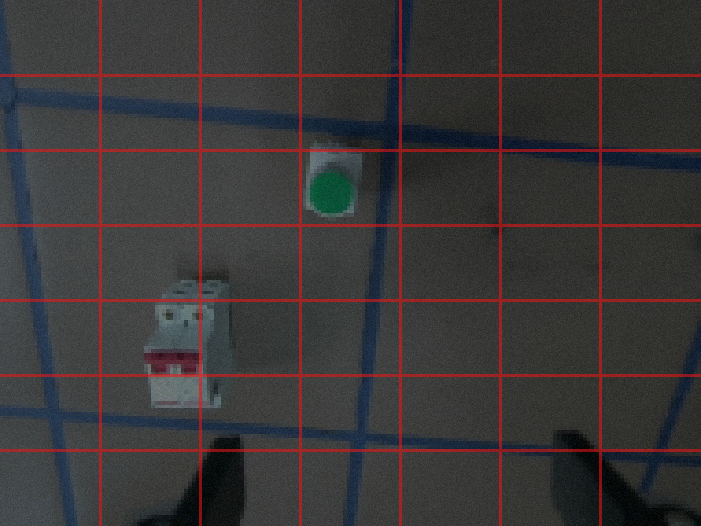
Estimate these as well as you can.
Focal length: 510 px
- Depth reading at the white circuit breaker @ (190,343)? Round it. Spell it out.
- twelve inches
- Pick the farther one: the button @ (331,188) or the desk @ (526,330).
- the desk
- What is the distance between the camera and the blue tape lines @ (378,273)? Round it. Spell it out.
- fourteen inches
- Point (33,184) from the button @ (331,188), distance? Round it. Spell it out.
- eight inches
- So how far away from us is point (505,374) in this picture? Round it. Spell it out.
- fifteen inches
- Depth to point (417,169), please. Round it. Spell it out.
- thirteen inches
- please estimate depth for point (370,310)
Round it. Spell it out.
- fourteen inches
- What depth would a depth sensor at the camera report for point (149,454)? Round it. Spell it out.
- sixteen inches
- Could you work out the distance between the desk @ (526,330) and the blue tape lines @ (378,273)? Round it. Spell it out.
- five inches
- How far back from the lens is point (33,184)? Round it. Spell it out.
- thirteen inches
